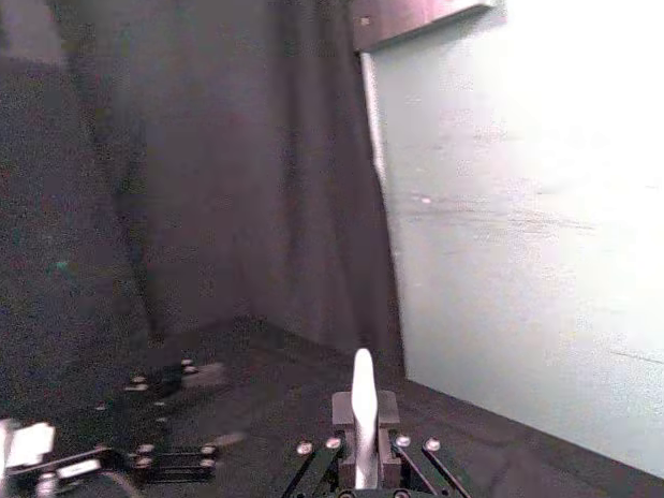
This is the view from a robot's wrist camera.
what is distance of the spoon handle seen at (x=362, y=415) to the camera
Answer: 0.142 m
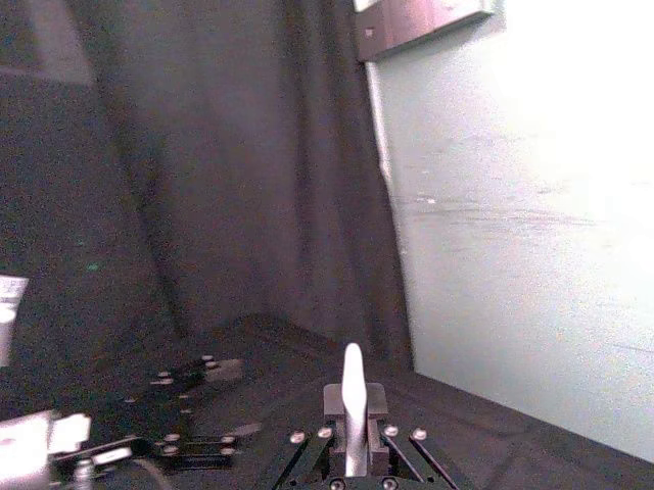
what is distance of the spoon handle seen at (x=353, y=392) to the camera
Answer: 0.144 m
